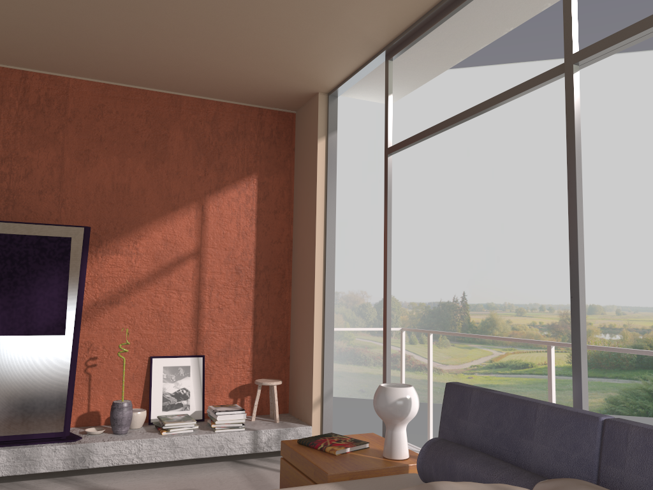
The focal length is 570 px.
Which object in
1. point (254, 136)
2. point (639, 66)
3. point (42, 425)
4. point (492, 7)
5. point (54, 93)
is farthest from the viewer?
point (639, 66)

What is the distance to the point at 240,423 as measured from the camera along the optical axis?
4.52m

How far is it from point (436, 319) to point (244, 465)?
56.7 ft

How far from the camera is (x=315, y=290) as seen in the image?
4.85 m

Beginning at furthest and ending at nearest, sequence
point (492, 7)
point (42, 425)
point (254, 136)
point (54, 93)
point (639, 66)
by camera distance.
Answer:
1. point (639, 66)
2. point (254, 136)
3. point (54, 93)
4. point (42, 425)
5. point (492, 7)

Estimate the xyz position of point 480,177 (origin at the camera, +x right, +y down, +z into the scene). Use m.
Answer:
(5.77, -2.52, 21.18)

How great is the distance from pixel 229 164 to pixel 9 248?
1966 mm

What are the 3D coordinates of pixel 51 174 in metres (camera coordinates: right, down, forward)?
(-2.25, -0.58, 4.63)

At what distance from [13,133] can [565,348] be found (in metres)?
19.3

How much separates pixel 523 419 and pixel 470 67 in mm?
21530

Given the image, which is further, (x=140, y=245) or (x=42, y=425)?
(x=140, y=245)

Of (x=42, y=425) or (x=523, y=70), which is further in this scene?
(x=523, y=70)

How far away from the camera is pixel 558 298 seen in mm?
20019

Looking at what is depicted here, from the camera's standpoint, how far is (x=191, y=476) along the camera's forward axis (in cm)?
419

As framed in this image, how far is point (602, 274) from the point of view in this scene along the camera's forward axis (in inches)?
776

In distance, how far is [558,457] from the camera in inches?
74.9

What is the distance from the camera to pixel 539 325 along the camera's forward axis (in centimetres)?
2009

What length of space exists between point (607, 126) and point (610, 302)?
624 cm

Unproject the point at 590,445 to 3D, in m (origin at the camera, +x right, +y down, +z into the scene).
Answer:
(0.84, 0.64, 1.80)

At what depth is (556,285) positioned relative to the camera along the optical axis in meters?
20.1

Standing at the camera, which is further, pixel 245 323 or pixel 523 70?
pixel 523 70

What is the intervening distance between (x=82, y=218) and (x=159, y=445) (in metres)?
1.94

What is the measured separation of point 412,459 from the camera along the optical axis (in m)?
2.71
